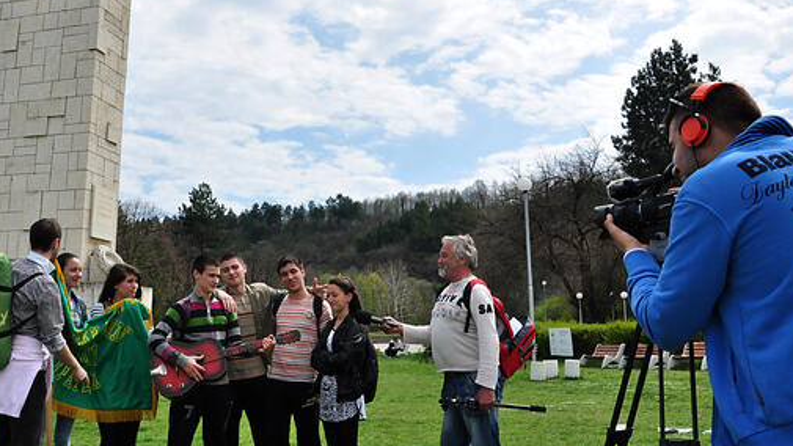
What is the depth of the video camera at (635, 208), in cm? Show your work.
Endpoints: (594, 208), (672, 208)
Real size ≈ 27.7 cm
Apparent size = 672 - 594 = 78 px
Focal length ≈ 750 px
Distance from the camera = focal length × real size / apparent size = 750 × 27.7 / 78 = 266.3 cm
